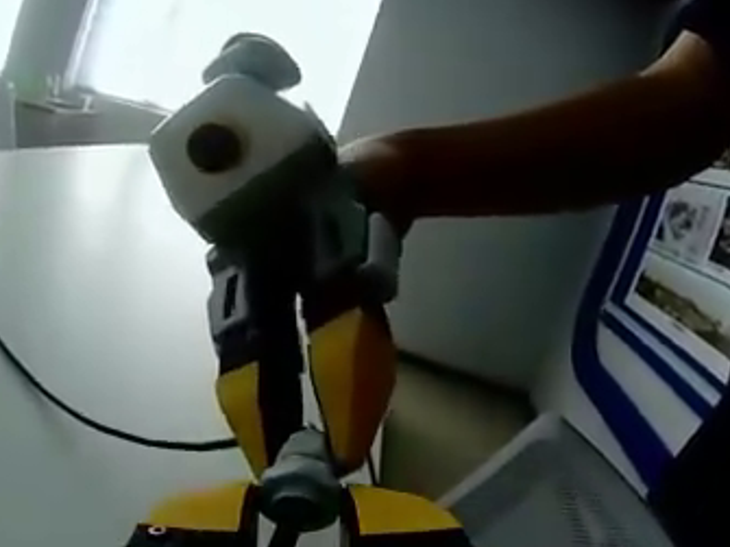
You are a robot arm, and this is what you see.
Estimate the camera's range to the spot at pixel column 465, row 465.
~1.90 m
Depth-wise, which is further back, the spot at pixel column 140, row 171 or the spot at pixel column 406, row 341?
the spot at pixel column 406, row 341
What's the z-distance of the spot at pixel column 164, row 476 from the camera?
~0.32 m
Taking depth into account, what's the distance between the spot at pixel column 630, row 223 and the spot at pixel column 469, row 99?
~0.98 m
